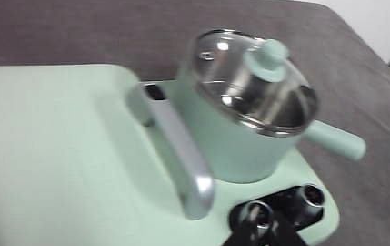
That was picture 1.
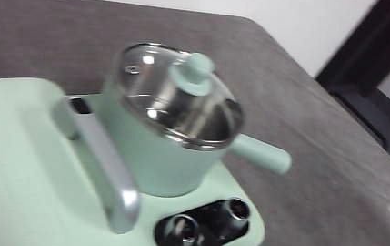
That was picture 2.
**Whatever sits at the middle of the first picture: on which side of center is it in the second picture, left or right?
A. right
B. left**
B

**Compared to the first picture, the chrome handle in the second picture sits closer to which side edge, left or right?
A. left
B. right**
A

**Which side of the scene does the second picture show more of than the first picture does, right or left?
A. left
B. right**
B

